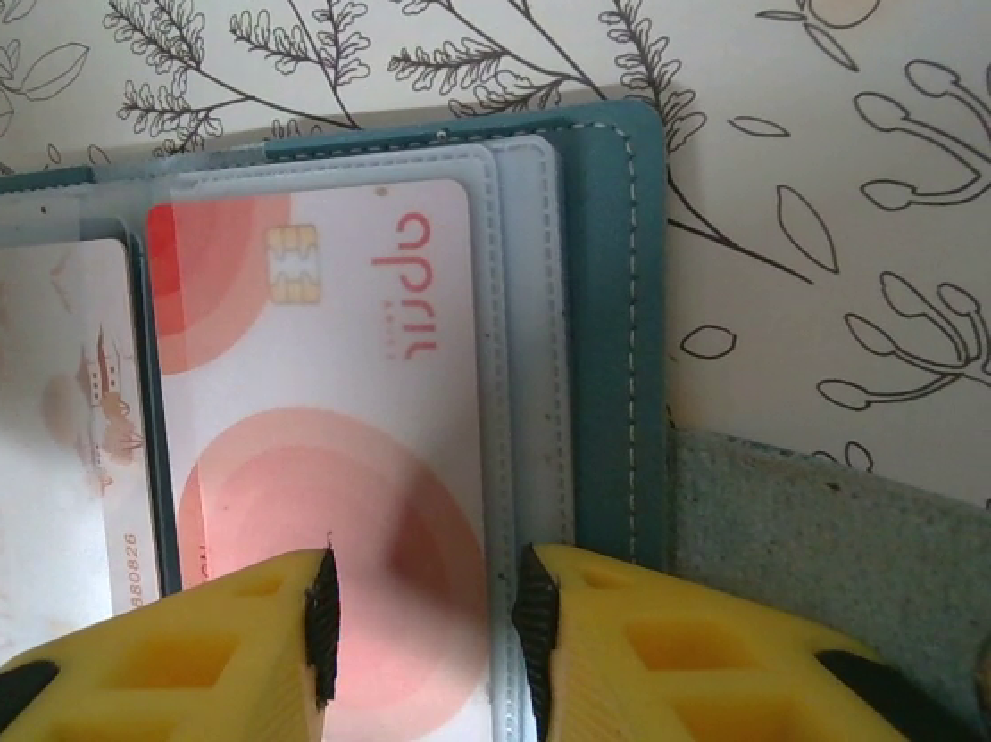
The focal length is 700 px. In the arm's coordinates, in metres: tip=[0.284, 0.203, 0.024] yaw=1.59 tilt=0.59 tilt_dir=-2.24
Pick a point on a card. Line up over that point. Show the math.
Card: pixel (315, 313)
Where the gripper would land: (447, 566)
Offset right in the picture ≈ -0.019 m
Offset up in the picture ≈ 0.035 m
Picture right, in the arm's axes = (cos(yaw), sin(yaw)) = (cos(1.59), sin(1.59)) = (-0.019, 1.000)
Picture up, in the arm's axes = (-sin(yaw), cos(yaw)) = (-1.000, -0.019)
Move = offset right × picture right + offset up × picture up = -0.019 × (-0.019, 1.000) + 0.035 × (-1.000, -0.019) = (-0.035, -0.020) m
Goal = tip + move = (0.284, 0.203) + (-0.035, -0.020) = (0.249, 0.183) m
Distance to move = √((-0.035)² + (-0.020)²) = 0.040 m
Lined up before moving (within 0.02 m)? 0.040 ≥ 0.02, so no
